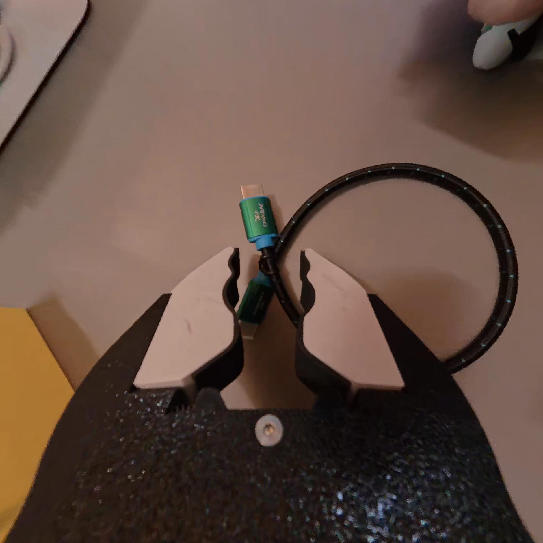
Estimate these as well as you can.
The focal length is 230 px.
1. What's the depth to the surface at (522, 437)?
12.2 centimetres
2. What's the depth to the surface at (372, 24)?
16.5 centimetres
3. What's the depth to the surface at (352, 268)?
14.9 centimetres
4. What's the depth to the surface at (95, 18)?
21.8 centimetres
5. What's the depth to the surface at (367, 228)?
15.0 centimetres
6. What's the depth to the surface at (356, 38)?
16.6 centimetres
